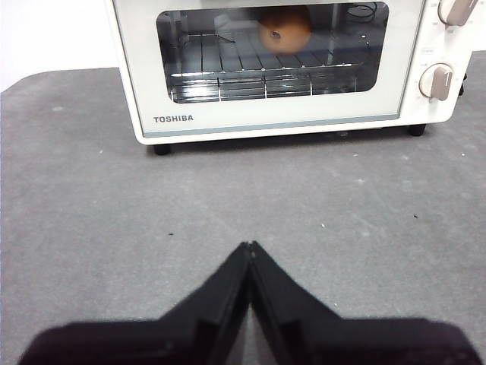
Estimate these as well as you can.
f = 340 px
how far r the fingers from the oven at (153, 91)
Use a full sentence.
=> The oven at (153, 91) lies roughly 0.275 metres from the fingertips.
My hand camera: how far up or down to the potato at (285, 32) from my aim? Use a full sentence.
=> The vertical component of the potato at (285, 32)'s offset from the gripper axis, in the wrist image, is 0.091 metres up.
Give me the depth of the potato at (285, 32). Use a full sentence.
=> From where the picture was taken, the potato at (285, 32) is about 0.342 metres away.
